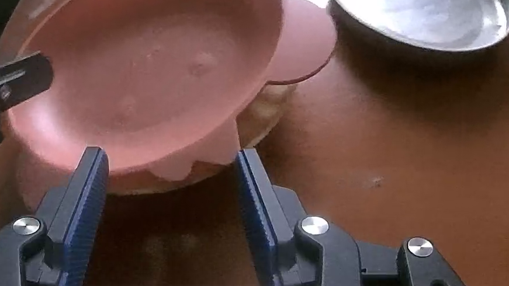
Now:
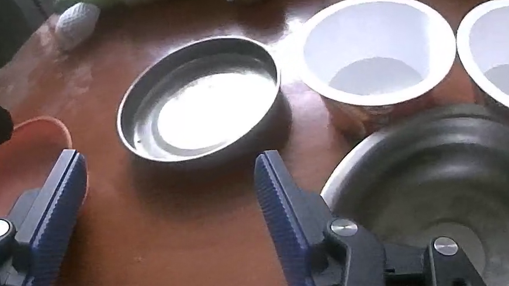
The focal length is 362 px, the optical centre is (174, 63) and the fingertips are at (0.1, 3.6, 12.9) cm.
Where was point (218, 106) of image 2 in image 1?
[425, 1]
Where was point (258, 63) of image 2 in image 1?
out of view
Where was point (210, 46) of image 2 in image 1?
out of view
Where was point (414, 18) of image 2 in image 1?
out of view
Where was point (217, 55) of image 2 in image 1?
out of view
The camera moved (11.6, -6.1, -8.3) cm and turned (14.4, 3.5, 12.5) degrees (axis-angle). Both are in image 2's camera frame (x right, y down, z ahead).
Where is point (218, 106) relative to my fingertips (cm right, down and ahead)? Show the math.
Same point in image 1: (425, 1)
Lens distortion: too large to triangulate
Depth by eye ≈ 29.5 cm
Right of the camera = (x - centre x) × depth / focal length = (218 - 174) × 29.5 / 362 = 3.6 cm
Down from the camera = (y - centre y) × depth / focal length = (106 - 63) × 29.5 / 362 = 3.5 cm
Offset = (right, down, depth) - fingertips = (3.6, 3.5, 29.5) - (0.1, 3.6, 12.9) = (3.5, -0.1, 16.6) cm
If I closed now, would that point be between the fingertips? no
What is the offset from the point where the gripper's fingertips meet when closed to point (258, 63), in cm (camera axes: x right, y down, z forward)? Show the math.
Same point in image 1: out of view, so can't triangulate
Depth by eye ≈ 30.8 cm
Right of the camera = (x - centre x) × depth / focal length = (258 - 174) × 30.8 / 362 = 7.1 cm
Down from the camera = (y - centre y) × depth / focal length = (63 - 63) × 30.8 / 362 = 0.0 cm
Offset = (right, down, depth) - fingertips = (7.1, 0.0, 30.8) - (0.1, 3.6, 12.9) = (7.0, -3.6, 17.9) cm
If I closed now, would that point be between the fingertips? no
